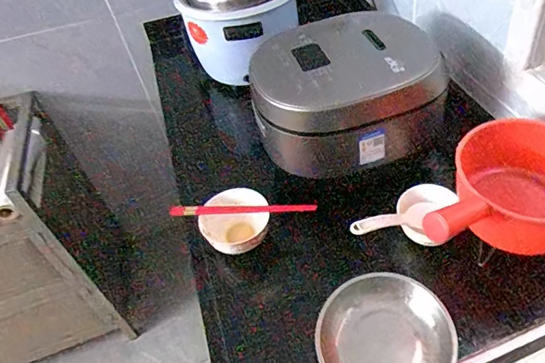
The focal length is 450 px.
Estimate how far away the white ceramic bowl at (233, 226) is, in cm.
74.0
